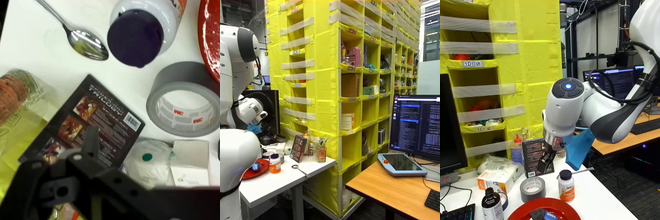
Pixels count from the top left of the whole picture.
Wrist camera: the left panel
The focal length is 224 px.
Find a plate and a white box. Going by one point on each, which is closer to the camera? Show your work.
Plate: pixel (217, 46), depth ≈ 25.3 cm
White box: pixel (190, 162), depth ≈ 36.8 cm
Comparison: 25.3 < 36.8
Closer: plate
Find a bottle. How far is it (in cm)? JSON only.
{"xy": [148, 30], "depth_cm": 17.6}
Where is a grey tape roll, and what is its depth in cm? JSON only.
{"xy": [186, 104], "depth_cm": 34.9}
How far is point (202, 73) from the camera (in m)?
0.286
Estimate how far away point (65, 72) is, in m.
0.398
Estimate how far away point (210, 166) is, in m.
0.424
